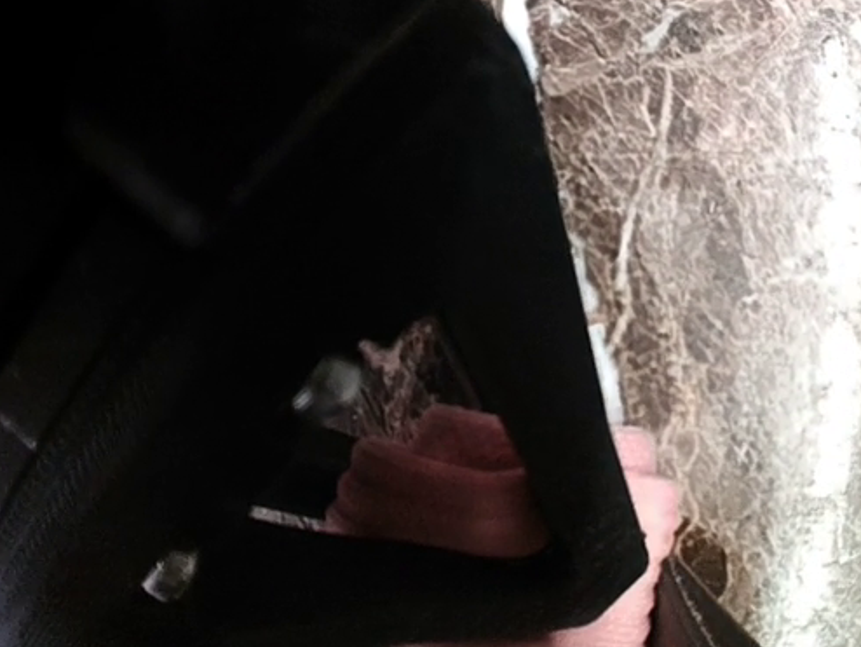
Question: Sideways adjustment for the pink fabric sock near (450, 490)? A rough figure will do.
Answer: 7mm to the left

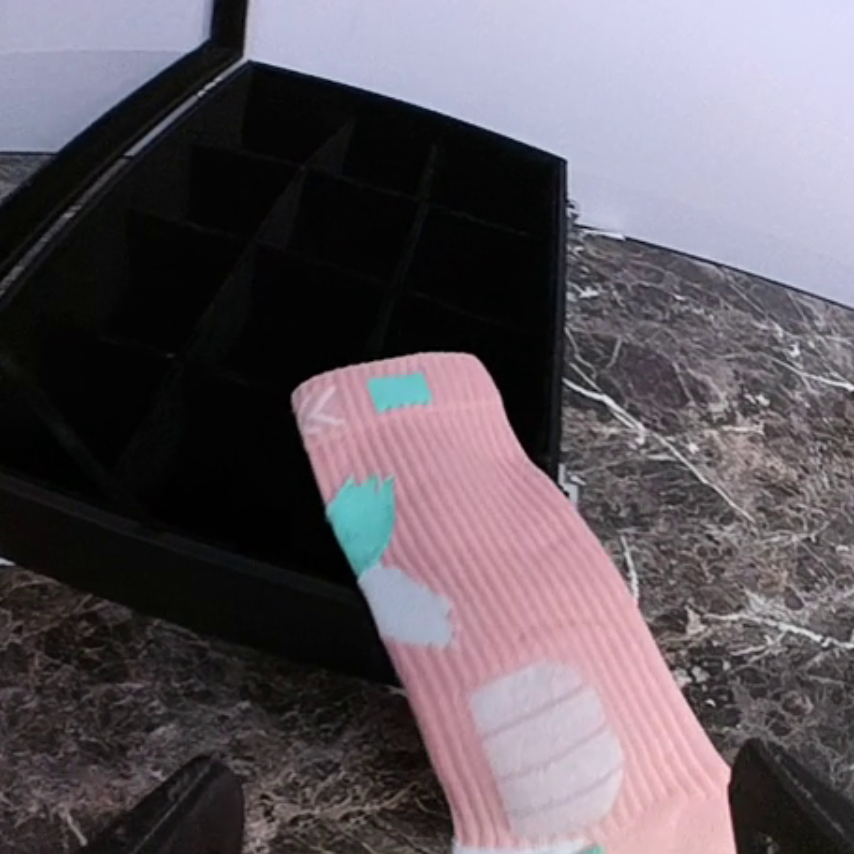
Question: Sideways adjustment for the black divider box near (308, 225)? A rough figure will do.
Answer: 99mm to the left

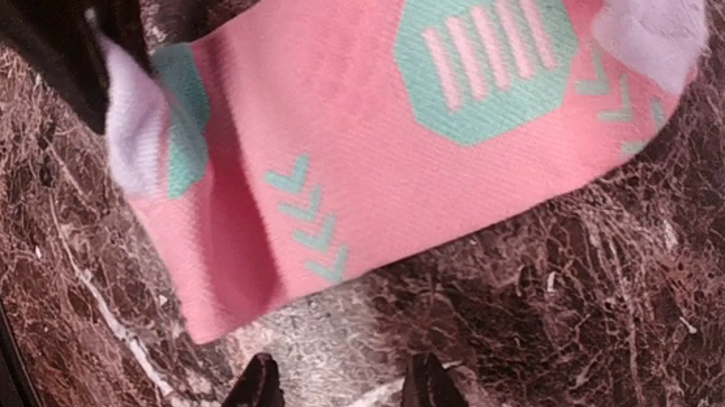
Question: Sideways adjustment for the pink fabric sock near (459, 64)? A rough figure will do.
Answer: 28mm to the right

